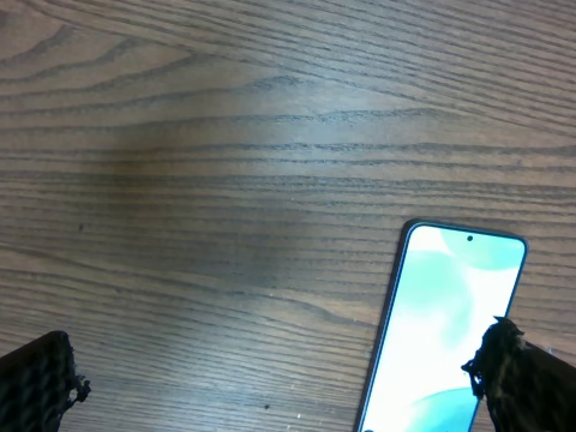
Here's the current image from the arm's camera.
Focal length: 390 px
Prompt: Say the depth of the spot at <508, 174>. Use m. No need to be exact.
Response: about 0.23 m

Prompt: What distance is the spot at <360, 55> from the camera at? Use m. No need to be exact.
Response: about 0.21 m

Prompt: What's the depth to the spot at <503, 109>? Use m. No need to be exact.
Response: about 0.23 m

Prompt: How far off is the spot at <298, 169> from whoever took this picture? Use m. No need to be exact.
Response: about 0.22 m

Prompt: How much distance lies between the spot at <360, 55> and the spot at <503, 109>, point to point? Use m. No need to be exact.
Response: about 0.09 m

